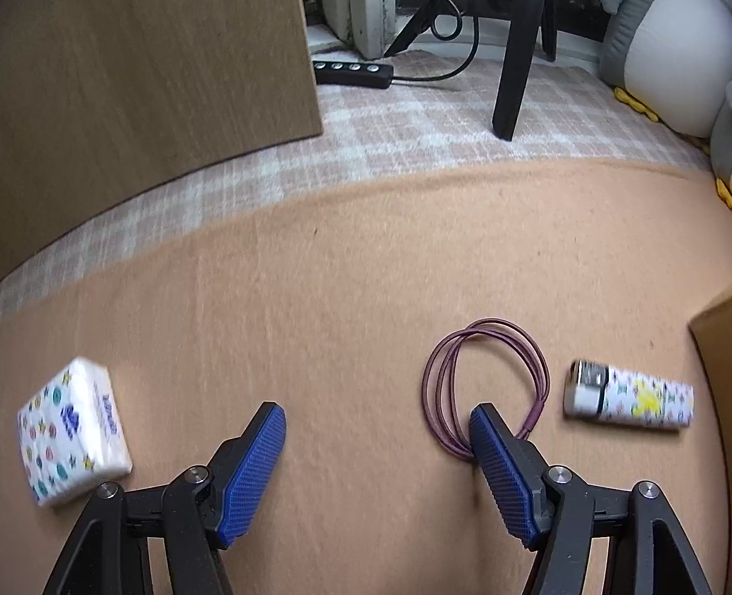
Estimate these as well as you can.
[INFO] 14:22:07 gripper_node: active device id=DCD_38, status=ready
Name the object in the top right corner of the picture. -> A grey and white plush toy
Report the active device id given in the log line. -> The active device id is DCD_38.
Say the depth of the white patterned tube-shaped pack at 629,396. -> roughly 0.110 m
Taking depth into account, what's the distance between the power strip at 353,72 and the white patterned tube-shaped pack at 629,396? -> roughly 0.279 m
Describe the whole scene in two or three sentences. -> A two-fingered gripper with blue pads reaches over a brown surface where a few small items are spread out. There is a white pack with a colourful pattern, a looped purple cord and a patterned cylinder with a metallic end. Behind them are a checked cloth, a wooden panel, black legs and part of a grey and white plush toy.
Looking from the camera, how much further away is the power strip at 353,72 than the black chair leg at 518,59? -> roughly 0.060 m
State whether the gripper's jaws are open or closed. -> The gripper's jaws are open.
